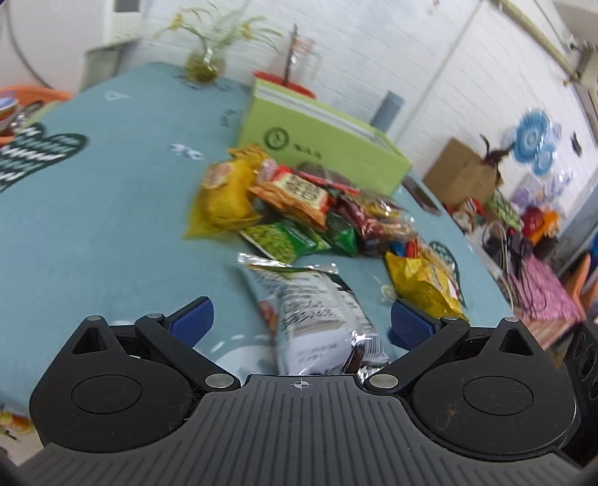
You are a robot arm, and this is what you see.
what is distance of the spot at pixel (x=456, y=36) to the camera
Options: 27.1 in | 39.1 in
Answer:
27.1 in
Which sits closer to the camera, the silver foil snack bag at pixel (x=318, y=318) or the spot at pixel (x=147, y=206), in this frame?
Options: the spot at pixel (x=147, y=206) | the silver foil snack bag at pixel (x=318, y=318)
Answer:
the silver foil snack bag at pixel (x=318, y=318)
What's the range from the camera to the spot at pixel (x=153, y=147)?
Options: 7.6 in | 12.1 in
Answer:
12.1 in
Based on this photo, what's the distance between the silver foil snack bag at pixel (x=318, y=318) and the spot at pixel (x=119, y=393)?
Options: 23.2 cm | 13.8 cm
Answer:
13.8 cm
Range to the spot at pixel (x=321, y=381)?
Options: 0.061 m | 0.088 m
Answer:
0.061 m
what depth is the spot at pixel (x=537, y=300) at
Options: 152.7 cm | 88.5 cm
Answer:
88.5 cm
